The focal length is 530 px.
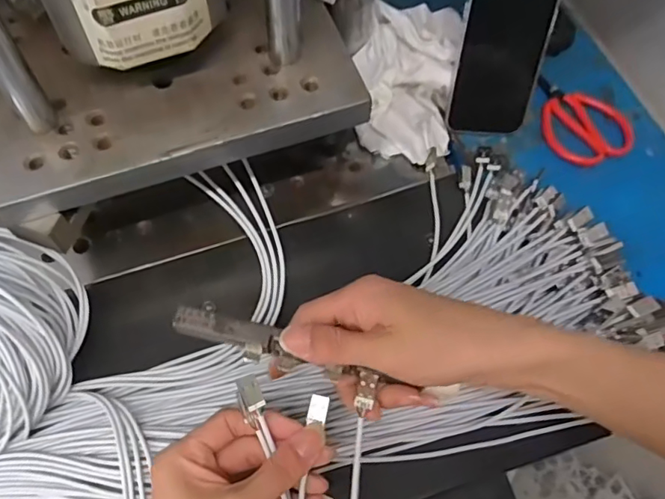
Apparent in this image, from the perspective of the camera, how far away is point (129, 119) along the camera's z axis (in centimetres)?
39.2

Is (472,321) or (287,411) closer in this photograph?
(472,321)

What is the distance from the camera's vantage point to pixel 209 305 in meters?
0.443

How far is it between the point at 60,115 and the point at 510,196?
0.375 metres

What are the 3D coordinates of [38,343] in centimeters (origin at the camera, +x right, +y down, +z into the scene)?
(-22.0, 6.9, 36.6)

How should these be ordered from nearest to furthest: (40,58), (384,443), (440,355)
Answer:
1. (440,355)
2. (384,443)
3. (40,58)

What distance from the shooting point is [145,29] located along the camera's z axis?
1.166 feet

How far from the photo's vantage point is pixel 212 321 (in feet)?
1.064

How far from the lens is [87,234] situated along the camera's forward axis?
479 millimetres

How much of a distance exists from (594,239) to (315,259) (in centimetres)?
22.6

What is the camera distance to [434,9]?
57.9 centimetres

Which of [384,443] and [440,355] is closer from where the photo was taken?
[440,355]

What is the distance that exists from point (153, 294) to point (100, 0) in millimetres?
226

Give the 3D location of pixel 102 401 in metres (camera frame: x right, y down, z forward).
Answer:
(-0.176, 0.115, 0.372)

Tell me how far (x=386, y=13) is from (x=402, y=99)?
7.8cm

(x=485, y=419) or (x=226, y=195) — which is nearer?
(x=485, y=419)

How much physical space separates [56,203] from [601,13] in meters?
0.979

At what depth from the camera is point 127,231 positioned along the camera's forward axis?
481 millimetres

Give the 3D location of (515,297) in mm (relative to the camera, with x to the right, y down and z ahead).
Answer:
(146, 42, 444)

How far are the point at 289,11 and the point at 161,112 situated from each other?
0.377ft

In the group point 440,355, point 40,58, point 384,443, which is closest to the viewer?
point 440,355

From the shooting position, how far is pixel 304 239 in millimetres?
480

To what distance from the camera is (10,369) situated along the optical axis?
351 mm
